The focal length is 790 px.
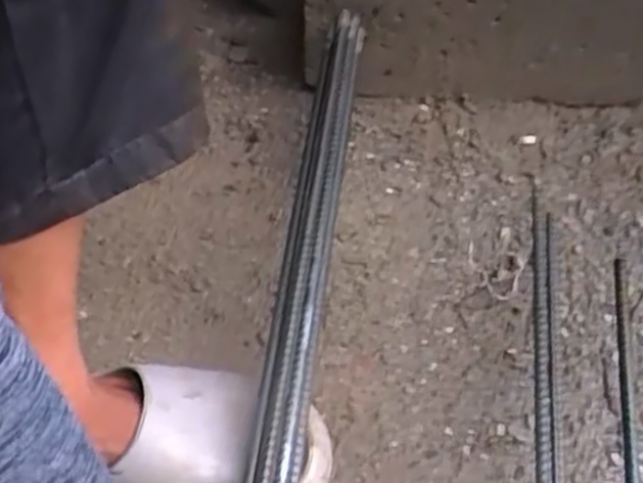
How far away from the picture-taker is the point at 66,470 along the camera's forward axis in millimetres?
326

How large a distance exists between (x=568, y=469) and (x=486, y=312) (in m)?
0.145

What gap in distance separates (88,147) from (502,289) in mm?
401

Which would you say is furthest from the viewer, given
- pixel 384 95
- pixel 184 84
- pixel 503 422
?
pixel 384 95

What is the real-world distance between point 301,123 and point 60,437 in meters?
0.521

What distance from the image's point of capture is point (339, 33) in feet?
2.351

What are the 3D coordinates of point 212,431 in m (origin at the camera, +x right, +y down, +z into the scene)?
(-0.079, 0.137, 0.571)

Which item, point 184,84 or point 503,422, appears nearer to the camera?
point 184,84

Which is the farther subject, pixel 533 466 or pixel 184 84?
pixel 533 466

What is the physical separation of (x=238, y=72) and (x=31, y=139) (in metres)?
0.476

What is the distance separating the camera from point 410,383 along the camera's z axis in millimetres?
657

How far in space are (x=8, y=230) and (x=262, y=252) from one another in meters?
0.314

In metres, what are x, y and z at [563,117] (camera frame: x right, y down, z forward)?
(0.253, -0.130, 0.815)

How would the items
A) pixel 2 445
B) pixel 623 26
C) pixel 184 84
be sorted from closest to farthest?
pixel 2 445 < pixel 184 84 < pixel 623 26

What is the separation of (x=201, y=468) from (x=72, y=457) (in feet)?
0.775

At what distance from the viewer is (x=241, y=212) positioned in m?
0.754

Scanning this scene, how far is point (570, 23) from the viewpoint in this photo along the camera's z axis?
72.2cm

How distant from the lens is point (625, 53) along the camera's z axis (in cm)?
74.8

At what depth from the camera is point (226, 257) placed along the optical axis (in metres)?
0.729

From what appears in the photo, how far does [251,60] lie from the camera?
33.70 inches

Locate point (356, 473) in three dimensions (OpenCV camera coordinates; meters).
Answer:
(0.027, 0.181, 0.619)

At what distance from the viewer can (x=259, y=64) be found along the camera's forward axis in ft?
2.792
